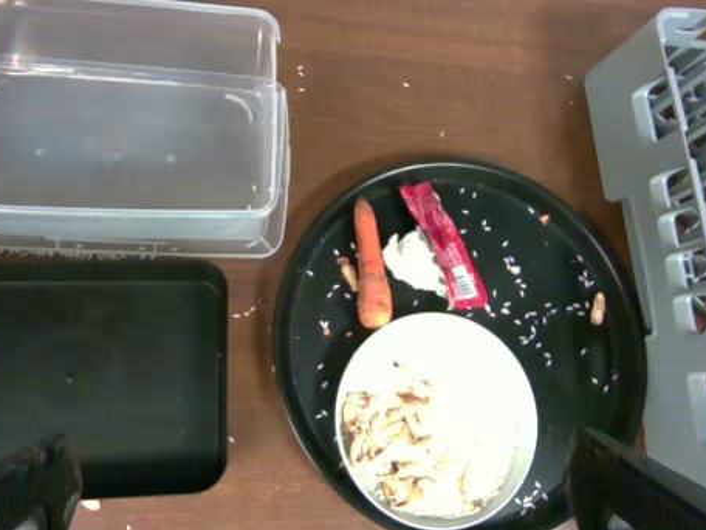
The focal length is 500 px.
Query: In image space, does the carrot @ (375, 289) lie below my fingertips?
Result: No.
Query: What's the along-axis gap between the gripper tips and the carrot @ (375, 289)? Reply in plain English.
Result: The remaining forward travel before the fingers are even with the carrot @ (375, 289) is 33.4 centimetres.
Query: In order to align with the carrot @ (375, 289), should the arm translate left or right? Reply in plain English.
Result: Relative to the end effector, the carrot @ (375, 289) falls on the right.
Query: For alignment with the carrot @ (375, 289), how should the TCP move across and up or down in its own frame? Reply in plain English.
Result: To line the gripper up with the carrot @ (375, 289) in its own frame, it should move 4.4 centimetres to the right and 13.6 centimetres down.
